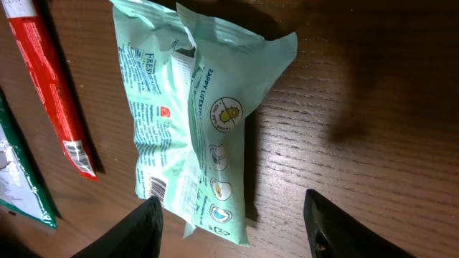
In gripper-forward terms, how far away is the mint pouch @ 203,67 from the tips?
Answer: around 1.4 centimeters
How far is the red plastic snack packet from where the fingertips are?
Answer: around 15.4 centimeters
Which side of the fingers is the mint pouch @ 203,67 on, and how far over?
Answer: left 0.9 centimeters
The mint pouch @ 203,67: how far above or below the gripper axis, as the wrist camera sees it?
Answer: up 5.6 centimeters
